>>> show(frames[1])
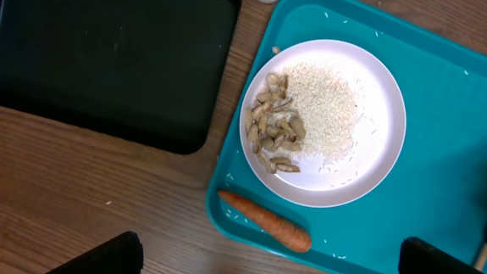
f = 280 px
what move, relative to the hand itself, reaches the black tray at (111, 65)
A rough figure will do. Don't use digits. Left: one hundred eighty-three millimetres, up: twenty-one millimetres and forward: two hundred fifty millimetres
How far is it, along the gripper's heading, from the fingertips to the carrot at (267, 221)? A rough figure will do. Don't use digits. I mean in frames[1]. One hundred eighty millimetres
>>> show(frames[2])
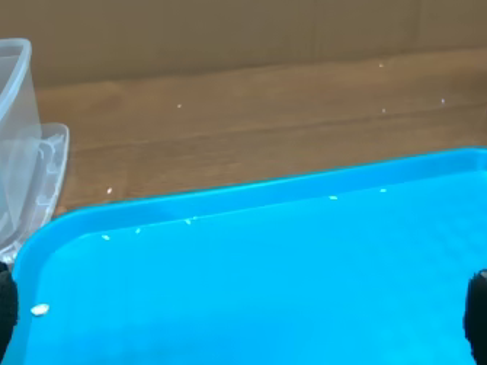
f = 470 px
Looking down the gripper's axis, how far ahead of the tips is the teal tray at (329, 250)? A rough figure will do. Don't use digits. One hundred eighty-nine millimetres
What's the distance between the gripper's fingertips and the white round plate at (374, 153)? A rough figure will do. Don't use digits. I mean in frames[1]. Two hundred sixty-six millimetres
